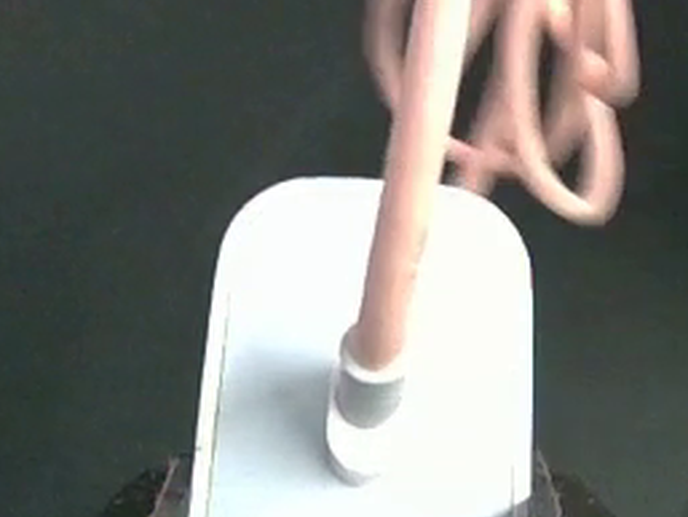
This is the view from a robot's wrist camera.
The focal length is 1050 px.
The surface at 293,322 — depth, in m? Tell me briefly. Looking through the camera, the surface at 293,322 is about 0.092 m away.
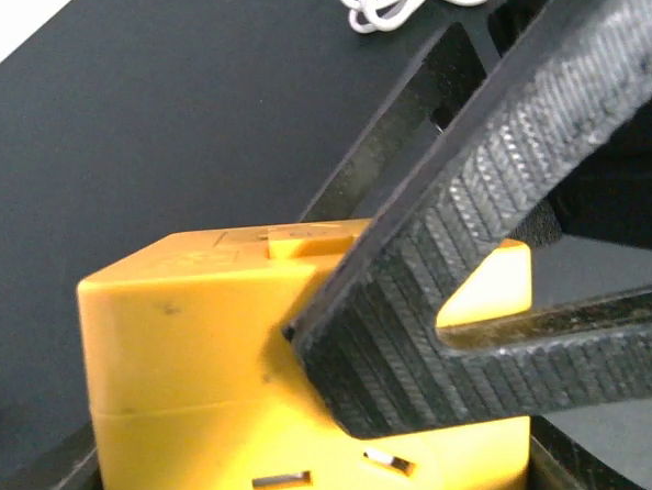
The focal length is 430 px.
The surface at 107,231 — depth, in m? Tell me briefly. Looking through the camera, the surface at 107,231 is about 0.324 m away.
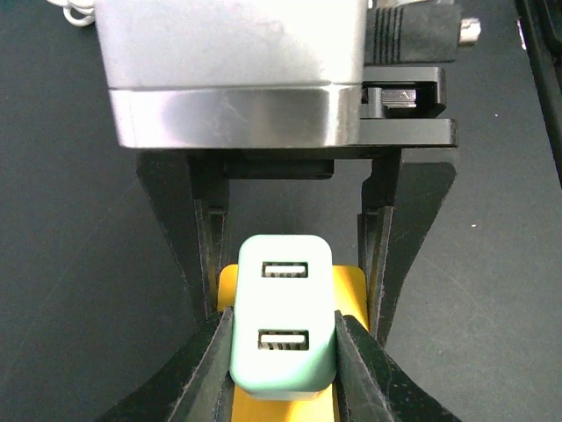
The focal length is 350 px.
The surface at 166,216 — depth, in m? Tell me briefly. Looking through the camera, the surface at 166,216 is about 0.118 m away.
